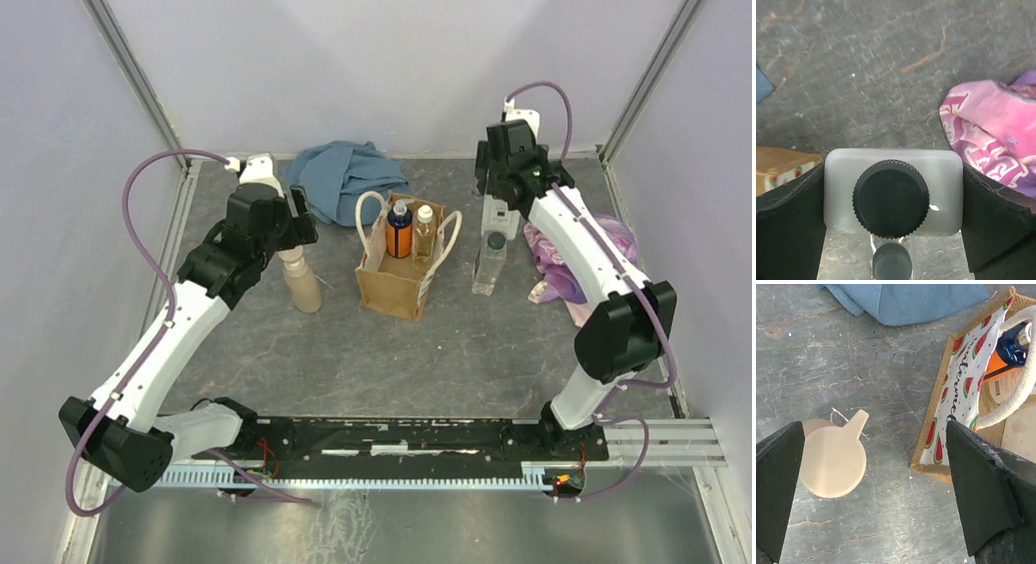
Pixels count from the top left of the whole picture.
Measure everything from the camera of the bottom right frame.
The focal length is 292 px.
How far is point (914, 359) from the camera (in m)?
0.45
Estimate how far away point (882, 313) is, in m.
0.43
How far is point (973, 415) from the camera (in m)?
0.29
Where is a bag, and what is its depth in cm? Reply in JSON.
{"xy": [952, 401], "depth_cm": 36.5}
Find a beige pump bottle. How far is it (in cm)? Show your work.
Position in the image: (833, 460)
Opposite edges: (831, 497), (834, 424)
Span in pixels = sqrt((834 - 831)^2 + (497 - 424)^2) = 73 px
Actual span: about 4.9 cm
Depth = focal length * actual span / span in pixels = 292 * 4.9 / 73 = 19.6 cm
